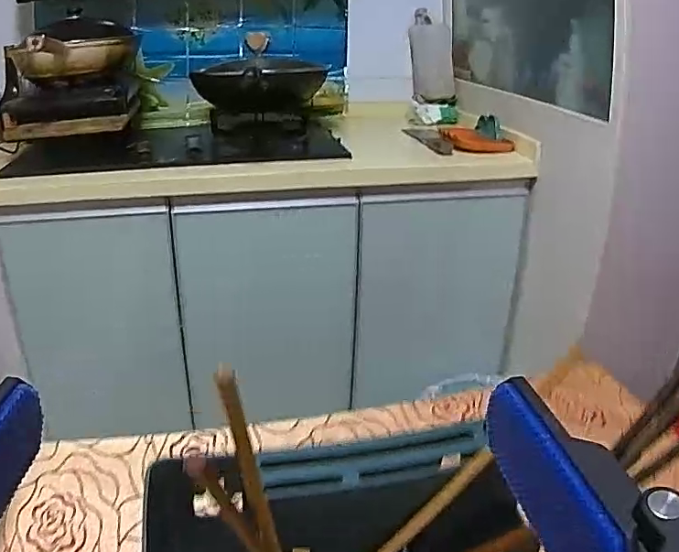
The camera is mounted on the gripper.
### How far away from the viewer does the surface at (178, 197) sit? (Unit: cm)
102.7 centimetres

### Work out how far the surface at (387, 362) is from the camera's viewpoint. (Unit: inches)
50.4 inches

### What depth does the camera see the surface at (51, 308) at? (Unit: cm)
106.2 centimetres

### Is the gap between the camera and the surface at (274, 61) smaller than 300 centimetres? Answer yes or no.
yes

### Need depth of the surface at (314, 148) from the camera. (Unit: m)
1.191 metres

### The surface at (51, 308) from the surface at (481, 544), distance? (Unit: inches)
39.8 inches

